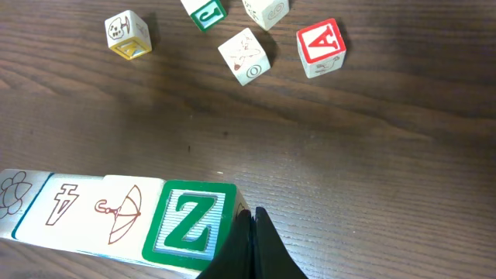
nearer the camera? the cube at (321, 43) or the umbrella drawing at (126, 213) The umbrella drawing
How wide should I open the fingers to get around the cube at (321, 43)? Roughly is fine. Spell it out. Three centimetres
